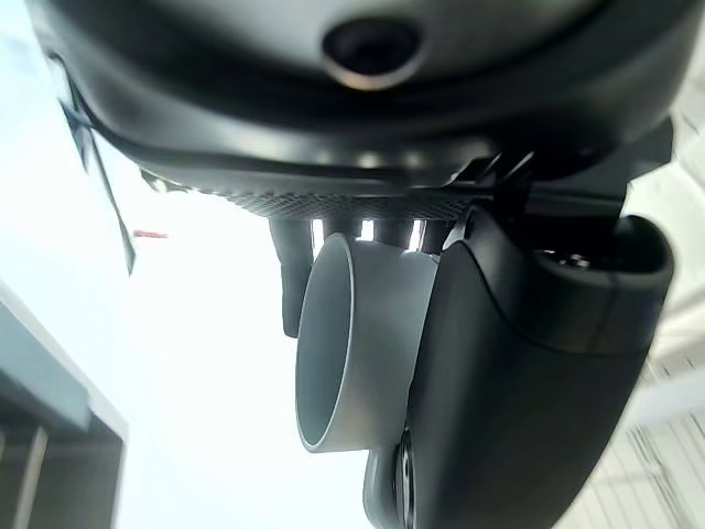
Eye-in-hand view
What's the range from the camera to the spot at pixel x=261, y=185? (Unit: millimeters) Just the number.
65
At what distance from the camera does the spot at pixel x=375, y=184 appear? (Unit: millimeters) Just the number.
62
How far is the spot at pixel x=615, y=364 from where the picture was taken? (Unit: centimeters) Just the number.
6.1
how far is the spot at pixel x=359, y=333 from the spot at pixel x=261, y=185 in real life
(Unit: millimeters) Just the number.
53
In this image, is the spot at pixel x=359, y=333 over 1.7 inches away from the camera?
Yes.
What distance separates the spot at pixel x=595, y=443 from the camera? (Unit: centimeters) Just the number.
6.7
